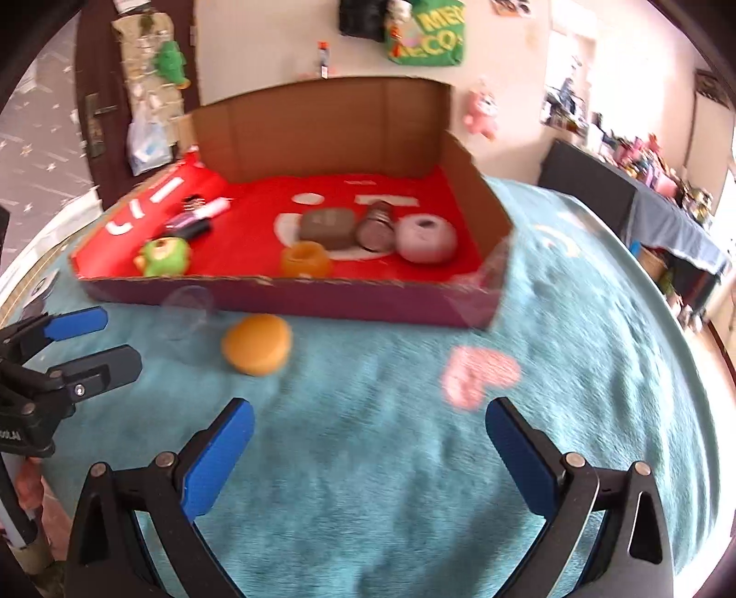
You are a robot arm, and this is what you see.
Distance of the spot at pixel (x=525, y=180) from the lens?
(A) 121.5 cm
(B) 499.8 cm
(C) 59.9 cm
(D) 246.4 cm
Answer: A
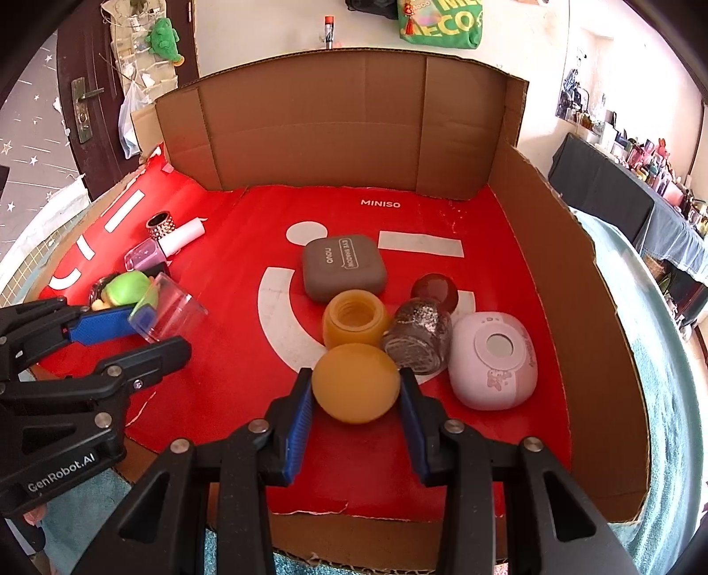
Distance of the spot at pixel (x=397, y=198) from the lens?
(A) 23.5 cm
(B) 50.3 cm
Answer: A
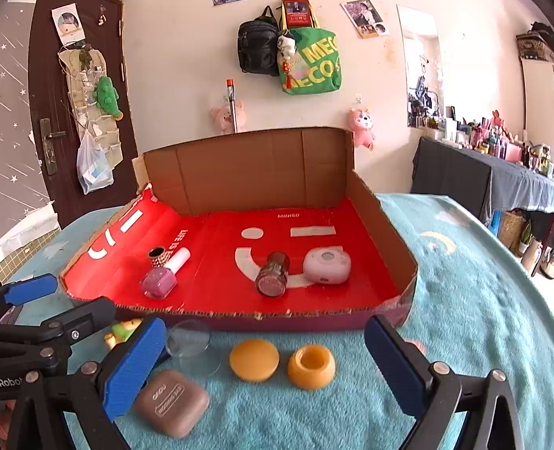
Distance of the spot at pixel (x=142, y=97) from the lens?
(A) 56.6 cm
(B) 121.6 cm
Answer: B
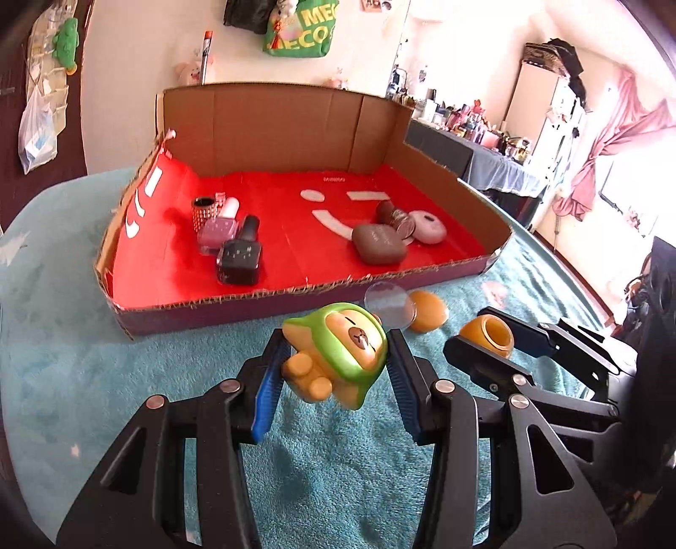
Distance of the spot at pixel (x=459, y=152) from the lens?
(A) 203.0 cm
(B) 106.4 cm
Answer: B
